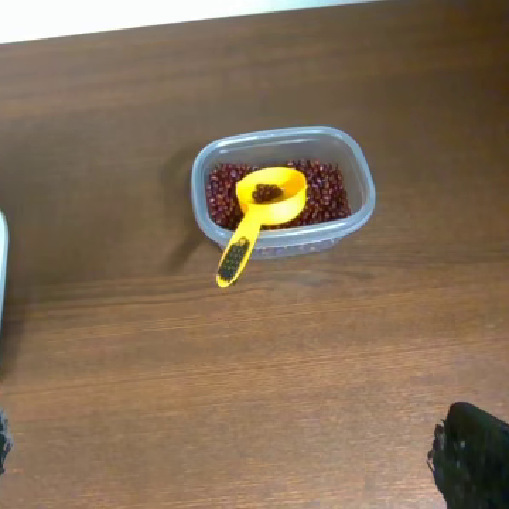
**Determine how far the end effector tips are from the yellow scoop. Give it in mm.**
Approximately 323 mm

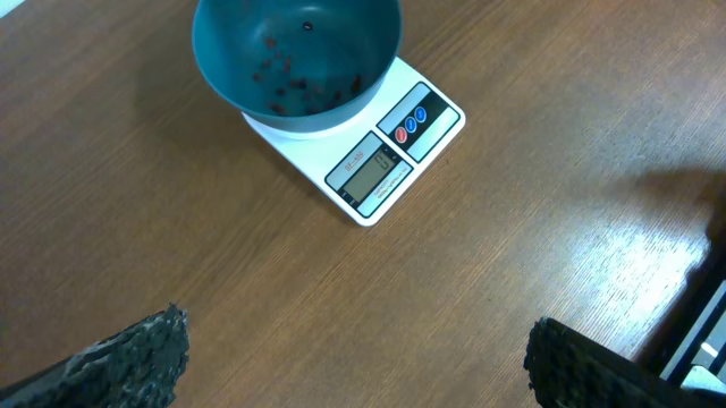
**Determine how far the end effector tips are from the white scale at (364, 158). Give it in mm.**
Approximately 267 mm

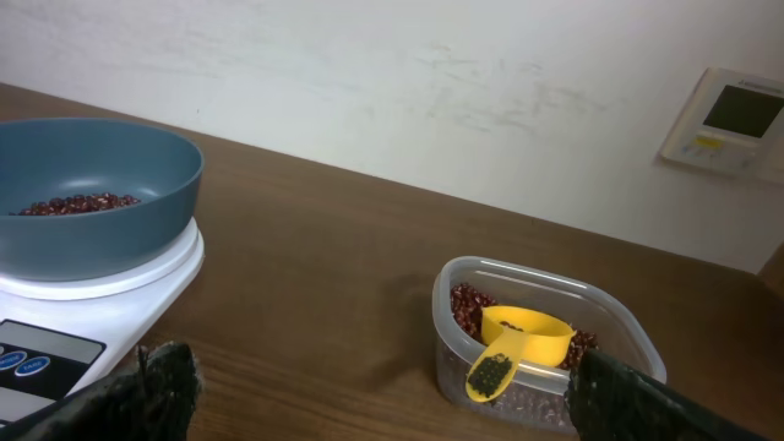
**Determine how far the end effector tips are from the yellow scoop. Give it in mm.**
Approximately 199 mm

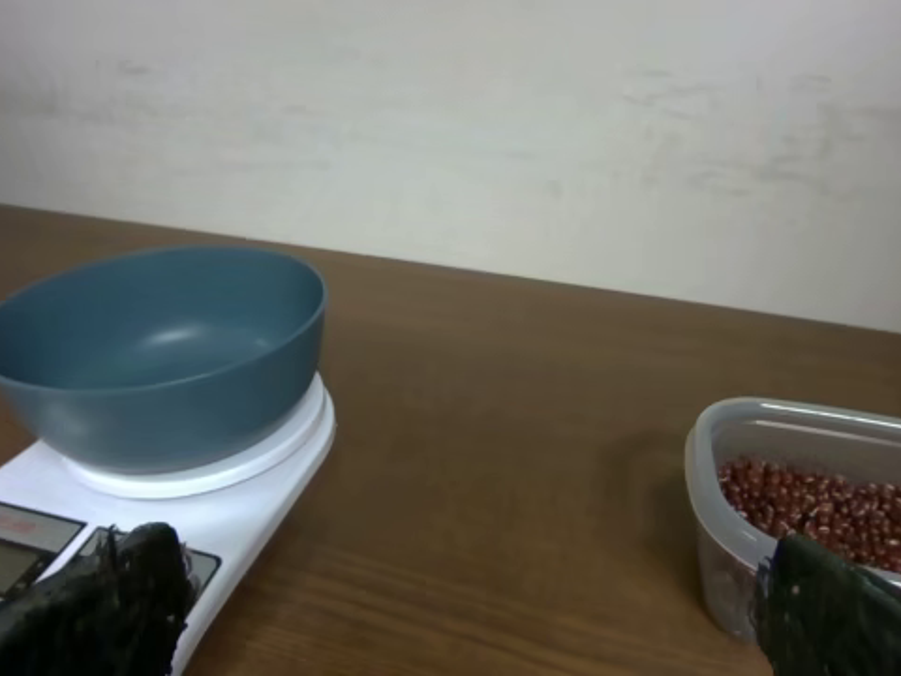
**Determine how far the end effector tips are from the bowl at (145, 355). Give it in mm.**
Approximately 359 mm

